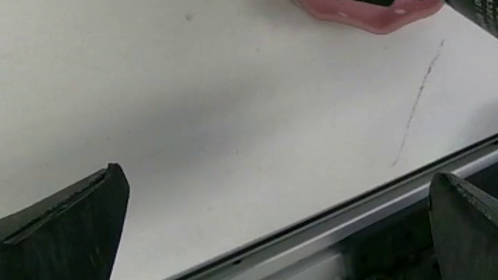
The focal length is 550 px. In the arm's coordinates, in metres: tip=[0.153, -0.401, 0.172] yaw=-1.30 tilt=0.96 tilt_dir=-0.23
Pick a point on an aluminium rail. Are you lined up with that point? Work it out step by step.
Aluminium rail: pixel (313, 254)
Where the gripper would land if lowered straight down: (114, 129)
Error right in the picture ≈ 0.124 m
Error up in the picture ≈ -0.087 m
Picture right, in the arm's axes = (cos(yaw), sin(yaw)) = (cos(-1.30), sin(-1.30)) = (0.267, -0.964)
Picture up, in the arm's axes = (-sin(yaw), cos(yaw)) = (0.964, 0.267)
Move = error right × picture right + error up × picture up = 0.124 × (0.267, -0.964) + (-0.087) × (0.964, 0.267) = (-0.051, -0.143) m
Goal = tip + move = (0.153, -0.401) + (-0.051, -0.143) = (0.102, -0.544) m
Distance to move = √((-0.051)² + (-0.143)²) = 0.152 m
Lined up (within 0.02 m)? 0.152 ≥ 0.02, so no
